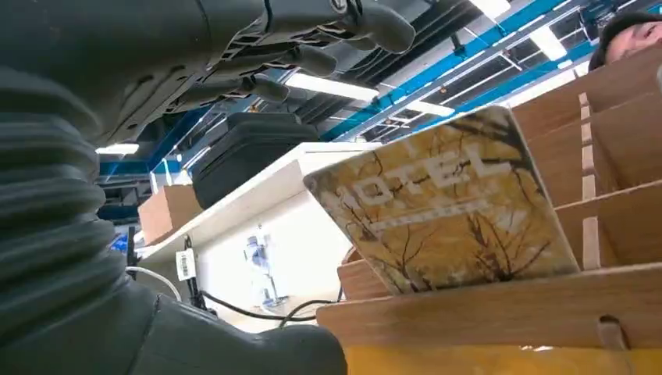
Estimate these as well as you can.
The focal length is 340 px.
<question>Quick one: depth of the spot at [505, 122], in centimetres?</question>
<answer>6 cm.</answer>
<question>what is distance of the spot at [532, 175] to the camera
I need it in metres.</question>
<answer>0.07 m.</answer>
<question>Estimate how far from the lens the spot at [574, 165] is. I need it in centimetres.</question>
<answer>15 cm.</answer>
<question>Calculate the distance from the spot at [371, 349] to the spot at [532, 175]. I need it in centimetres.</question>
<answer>8 cm.</answer>
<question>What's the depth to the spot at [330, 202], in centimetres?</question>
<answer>10 cm.</answer>
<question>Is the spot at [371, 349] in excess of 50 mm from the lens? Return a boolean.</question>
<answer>True</answer>
